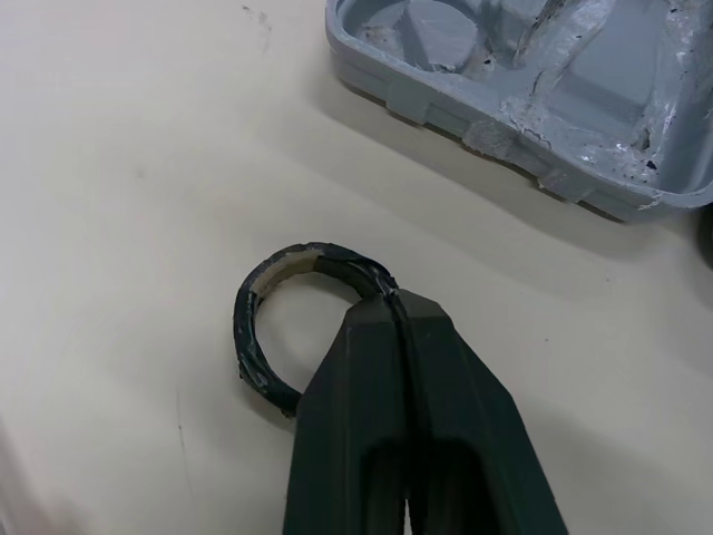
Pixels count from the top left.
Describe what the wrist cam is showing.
A dark gripper is at a black ring-shaped item on an off-white surface, with part of a scuffed grey-blue plastic tray at the upper right.
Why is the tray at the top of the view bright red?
It isn't red; the tray is grey-blue.
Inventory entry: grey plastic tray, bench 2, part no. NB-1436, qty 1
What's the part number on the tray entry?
NB-1436
Which of the two, the black tape roll at [243, 340] or the spot at [462, 281], is further from the camera? Format: JSON
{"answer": "spot at [462, 281]"}
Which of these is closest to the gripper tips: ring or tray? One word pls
Ring
How far into the scene is the spot at [644, 55], counting from the camera? Use millimeters. Format: JSON
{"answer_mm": 145}
